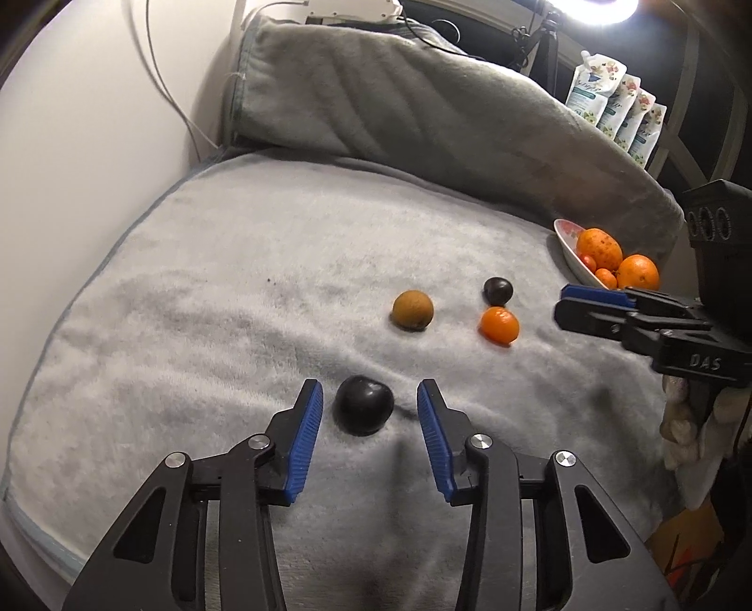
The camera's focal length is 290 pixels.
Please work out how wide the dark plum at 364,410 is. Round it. Approximately 1 inch.
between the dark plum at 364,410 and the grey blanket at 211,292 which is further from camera It would be the grey blanket.
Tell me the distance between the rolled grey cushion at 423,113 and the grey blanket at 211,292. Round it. Somewhere around 12 inches.
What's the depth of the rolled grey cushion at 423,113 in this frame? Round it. Depth: 11 inches.
